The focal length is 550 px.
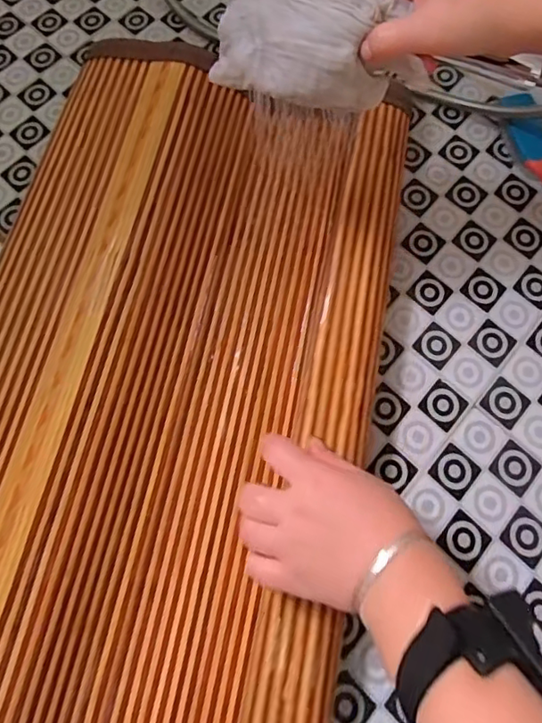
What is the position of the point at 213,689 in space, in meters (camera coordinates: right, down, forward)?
(-0.038, 0.234, 0.492)

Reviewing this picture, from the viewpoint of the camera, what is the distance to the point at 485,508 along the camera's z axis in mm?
496

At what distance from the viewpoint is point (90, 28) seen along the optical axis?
62.7 centimetres

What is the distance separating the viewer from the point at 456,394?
1.683ft

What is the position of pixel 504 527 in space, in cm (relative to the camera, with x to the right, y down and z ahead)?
(19.7, 13.0, 49.1)

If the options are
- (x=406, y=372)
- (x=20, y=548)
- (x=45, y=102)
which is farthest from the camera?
(x=45, y=102)

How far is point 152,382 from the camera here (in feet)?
1.67

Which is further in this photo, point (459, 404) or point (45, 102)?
point (45, 102)

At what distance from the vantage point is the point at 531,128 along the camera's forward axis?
519 mm

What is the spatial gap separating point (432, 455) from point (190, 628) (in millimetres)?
236

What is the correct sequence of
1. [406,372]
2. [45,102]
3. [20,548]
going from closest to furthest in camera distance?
[20,548] < [406,372] < [45,102]

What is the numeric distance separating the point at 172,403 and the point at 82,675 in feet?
0.64

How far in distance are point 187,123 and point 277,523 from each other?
364mm

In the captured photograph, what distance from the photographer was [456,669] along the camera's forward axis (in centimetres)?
31.5

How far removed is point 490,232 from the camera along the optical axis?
534 mm

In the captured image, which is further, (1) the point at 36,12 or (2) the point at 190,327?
(1) the point at 36,12

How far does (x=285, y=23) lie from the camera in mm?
323

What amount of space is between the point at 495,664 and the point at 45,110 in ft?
2.12

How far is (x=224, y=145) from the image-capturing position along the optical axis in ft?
1.68

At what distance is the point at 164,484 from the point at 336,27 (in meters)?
0.39

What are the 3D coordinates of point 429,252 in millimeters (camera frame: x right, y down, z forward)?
(161, -112, 538)

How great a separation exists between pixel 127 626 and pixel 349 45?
457 mm
